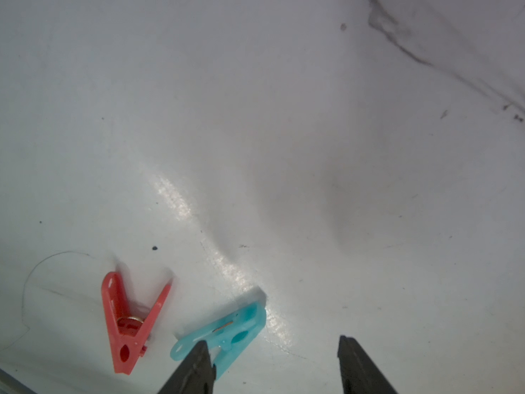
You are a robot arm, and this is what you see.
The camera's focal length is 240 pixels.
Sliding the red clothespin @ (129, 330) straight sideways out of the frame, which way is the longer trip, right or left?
Right.
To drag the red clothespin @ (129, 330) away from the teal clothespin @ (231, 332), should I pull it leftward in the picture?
Yes.
